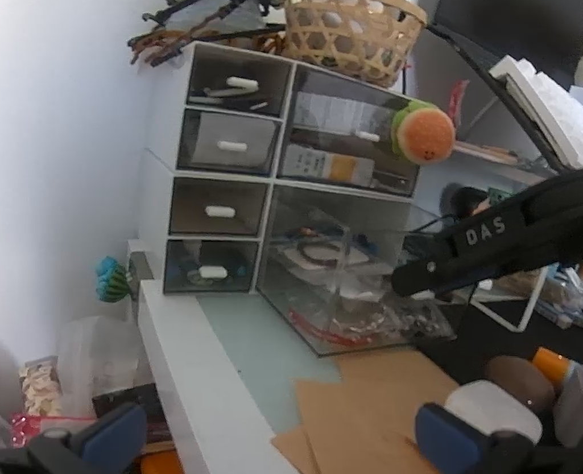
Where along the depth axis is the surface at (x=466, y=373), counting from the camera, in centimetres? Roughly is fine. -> Estimated at 27 cm.
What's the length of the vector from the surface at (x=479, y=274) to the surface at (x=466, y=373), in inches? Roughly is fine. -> Best guess: 5 in.
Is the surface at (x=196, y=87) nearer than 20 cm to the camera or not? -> No
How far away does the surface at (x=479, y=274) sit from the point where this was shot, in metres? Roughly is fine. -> Roughly 0.18 m from the viewpoint.
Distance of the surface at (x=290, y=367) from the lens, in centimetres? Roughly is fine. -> 25 cm or so.
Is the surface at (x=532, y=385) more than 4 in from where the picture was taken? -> Yes
